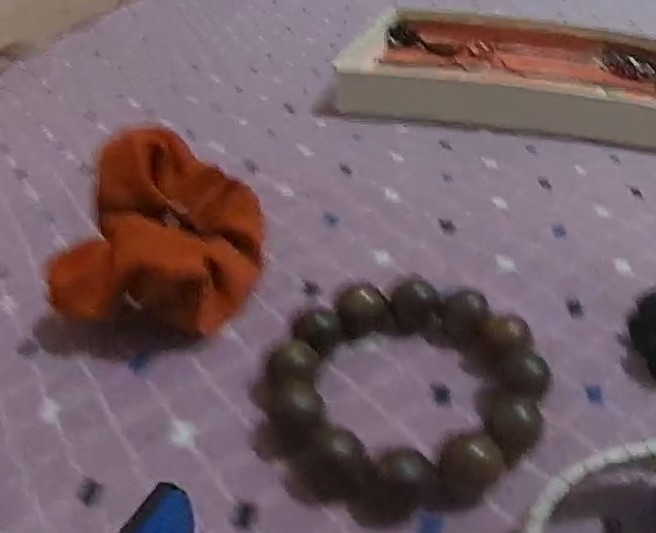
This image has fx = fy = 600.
Q1. What's nearer the camera in this picture, pixel (141,115) or pixel (92,324)?
[A] pixel (141,115) [B] pixel (92,324)
A1. [B] pixel (92,324)

Q2. How far does pixel (59,487) lie from the point of view of this shot?
[A] 28 centimeters [B] 17 centimeters [C] 10 centimeters
A2. [B] 17 centimeters

Q3. Camera-to-pixel (579,316) range?
[A] 14 centimeters [B] 22 centimeters [C] 9 centimeters
A3. [B] 22 centimeters

Q4. How far does pixel (139,185) lie from the point of view of this shot?
[A] 48 centimeters [B] 23 centimeters
A4. [B] 23 centimeters

Q5. Say whether pixel (510,466) is located less than 7 centimeters from the camera that shot this.
[A] Yes [B] No
A5. [B] No

Q6. What's the camera depth reading for pixel (349,88)?
[A] 4 centimeters [B] 9 centimeters [C] 39 centimeters [D] 19 centimeters
A6. [C] 39 centimeters

Q7. How long would a straight line from pixel (349,88) to pixel (510,466) be?
[A] 29 centimeters [B] 41 centimeters [C] 59 centimeters
A7. [A] 29 centimeters

